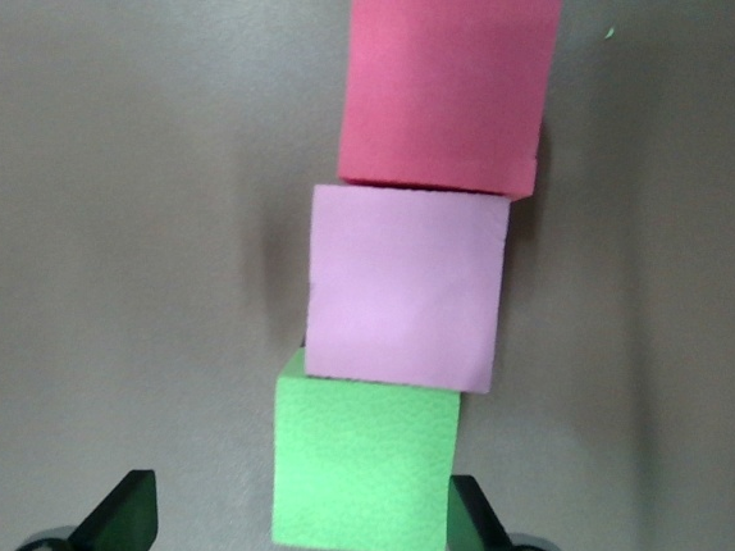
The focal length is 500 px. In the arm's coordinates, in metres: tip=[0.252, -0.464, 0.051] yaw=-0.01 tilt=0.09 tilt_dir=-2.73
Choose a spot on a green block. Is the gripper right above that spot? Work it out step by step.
Green block: pixel (364, 468)
Spot straight below the gripper: (304, 497)
Gap right in the image ≈ 0.020 m
Gap up in the image ≈ 0.010 m
Image right, in the arm's axes = (cos(yaw), sin(yaw)) = (cos(-0.01), sin(-0.01)) = (1.000, -0.010)
Image up, in the arm's axes = (-sin(yaw), cos(yaw)) = (0.010, 1.000)
Move = gap right · image right + gap up · image up = 0.020 · (1.000, -0.010) + 0.010 · (0.010, 1.000) = (0.020, 0.010) m
Goal = tip + move = (0.252, -0.464) + (0.020, 0.010) = (0.272, -0.454) m
Length of the move = √(0.020² + 0.010²) = 0.022 m
Lined up (within 0.02 m)? 0.022 ≥ 0.02, so no
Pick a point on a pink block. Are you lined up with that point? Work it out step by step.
Pink block: pixel (402, 285)
Spot straight below the gripper: (304, 497)
Gap right in the image ≈ 0.032 m
Gap up in the image ≈ 0.071 m
Image right, in the arm's axes = (cos(yaw), sin(yaw)) = (cos(-0.01), sin(-0.01)) = (1.000, -0.010)
Image up, in the arm's axes = (-sin(yaw), cos(yaw)) = (0.010, 1.000)
Move = gap right · image right + gap up · image up = 0.032 · (1.000, -0.010) + 0.071 · (0.010, 1.000) = (0.033, 0.071) m
Goal = tip + move = (0.252, -0.464) + (0.033, 0.071) = (0.285, -0.393) m
Length of the move = √(0.033² + 0.071²) = 0.078 m
Lined up (within 0.02 m)? 0.078 ≥ 0.02, so no
